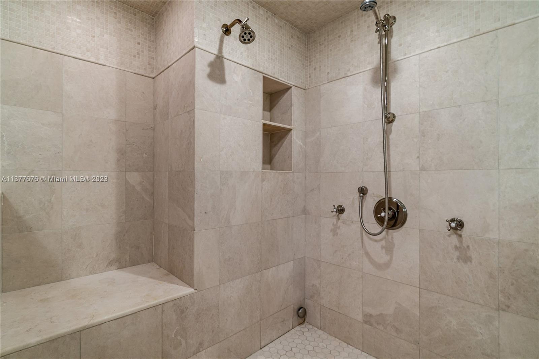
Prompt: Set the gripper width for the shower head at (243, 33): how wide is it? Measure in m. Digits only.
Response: 0.11

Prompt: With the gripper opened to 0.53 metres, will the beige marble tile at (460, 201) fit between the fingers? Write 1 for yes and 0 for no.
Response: 1

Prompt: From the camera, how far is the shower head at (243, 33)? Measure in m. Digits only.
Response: 1.42

